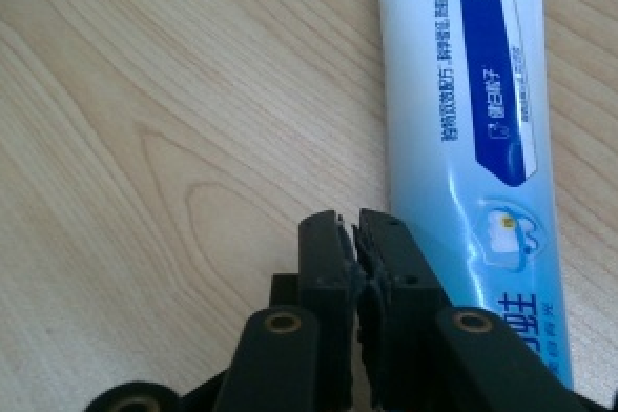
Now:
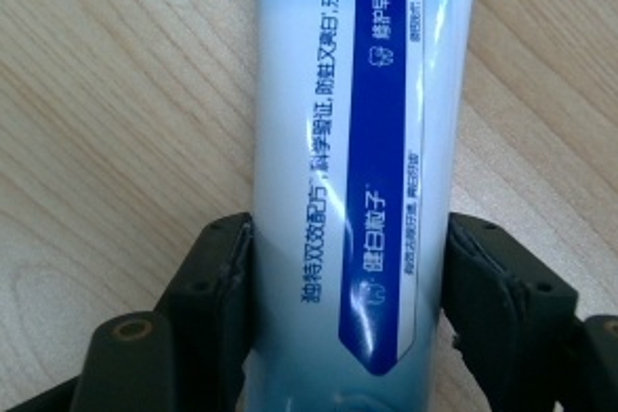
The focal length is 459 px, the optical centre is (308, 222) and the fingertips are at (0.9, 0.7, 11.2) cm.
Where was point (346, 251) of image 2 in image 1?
[473, 106]
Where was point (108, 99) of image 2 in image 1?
[263, 67]
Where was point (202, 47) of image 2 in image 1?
[332, 28]
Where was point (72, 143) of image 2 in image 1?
[235, 97]
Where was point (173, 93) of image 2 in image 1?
[311, 59]
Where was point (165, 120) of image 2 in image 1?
[306, 78]
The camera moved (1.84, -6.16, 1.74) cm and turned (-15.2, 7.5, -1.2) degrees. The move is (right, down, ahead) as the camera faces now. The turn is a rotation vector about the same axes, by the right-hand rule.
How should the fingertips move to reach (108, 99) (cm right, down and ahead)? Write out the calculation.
Match in image 1: (263, 67)
Lens distortion: small
Corrected for the turn = (263, 67) rotated by (15.2, -7.5, 1.2) degrees = (195, -94)
Parallax in y = -94 − 99 = -193 px
Pixels from centre = -94 − 222 = -316 px
Depth = (focal length × move down − pixels from centre × move ahead) ÷ parallax = (459 × (-6.16) − (-316) × 1.74) ÷ (-193) = (-2827.44 − (-549.84)) ÷ (-193) = -2277.6 ÷ (-193) = 11.8 cm
Right of the camera = (x − centre x) × depth ÷ focal length = (108 − 308) × 11.8 ÷ 459 = -5.1 cm
Down from the camera = (y − centre y) × depth ÷ focal length = (99 − 222) × 11.8 ÷ 459 = -3.2 cm
From the fingertips = (right, down, depth) − fingertips = (-5.1, -3.2, 11.8) − (0.9, 0.7, 11.2) = (-6.0, -3.9, 0.6) cm
Between the fingers? no
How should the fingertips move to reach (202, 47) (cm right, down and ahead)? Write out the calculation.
Match in image 1: (332, 28)
Lens distortion: small
Corrected for the turn = (332, 28) rotated by (15.2, -7.5, 1.2) degrees = (277, -139)
Parallax in y = -139 − 47 = -186 px
Pixels from centre = -139 − 222 = -361 px
Depth = (focal length × move down − pixels from centre × move ahead) ÷ parallax = (459 × (-6.16) − (-361) × 1.74) ÷ (-186) = (-2827.44 − (-628.14)) ÷ (-186) = -2199.3 ÷ (-186) = 11.8 cm
Right of the camera = (x − centre x) × depth ÷ focal length = (202 − 308) × 11.8 ÷ 459 = -2.7 cm
Down from the camera = (y − centre y) × depth ÷ focal length = (47 − 222) × 11.8 ÷ 459 = -4.5 cm
From the fingertips = (right, down, depth) − fingertips = (-2.7, -4.5, 11.8) − (0.9, 0.7, 11.2) = (-3.6, -5.2, 0.6) cm
Between the fingers? no
